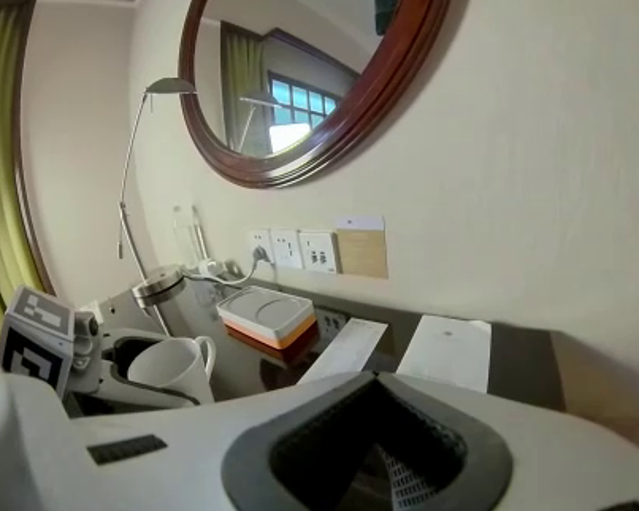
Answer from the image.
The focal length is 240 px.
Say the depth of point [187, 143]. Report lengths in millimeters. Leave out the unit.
729
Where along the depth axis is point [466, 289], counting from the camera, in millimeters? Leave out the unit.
333
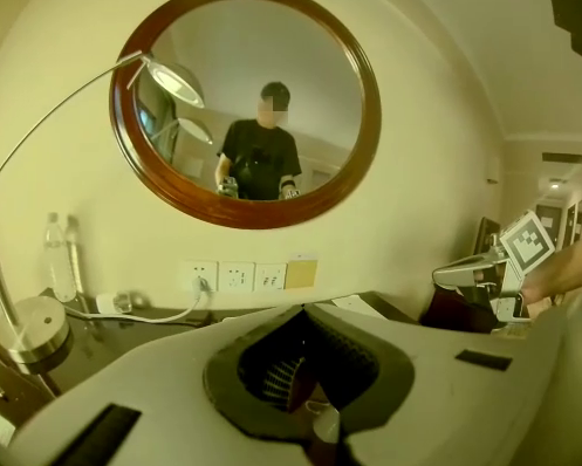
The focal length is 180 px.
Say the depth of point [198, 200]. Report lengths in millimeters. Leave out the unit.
366
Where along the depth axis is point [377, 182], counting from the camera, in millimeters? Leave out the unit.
580
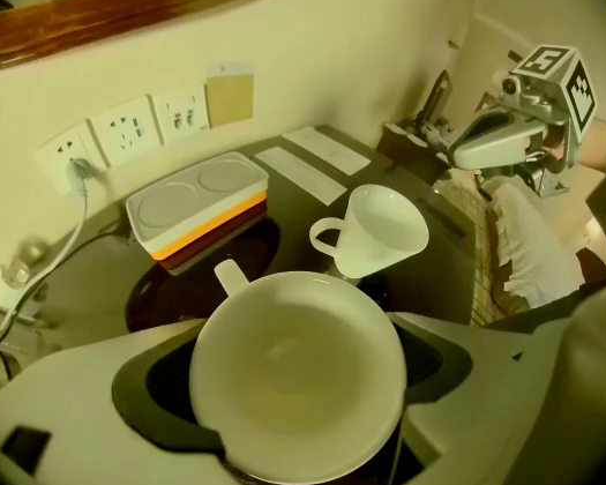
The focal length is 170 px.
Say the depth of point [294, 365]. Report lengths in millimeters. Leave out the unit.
93
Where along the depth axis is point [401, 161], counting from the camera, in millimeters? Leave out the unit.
977
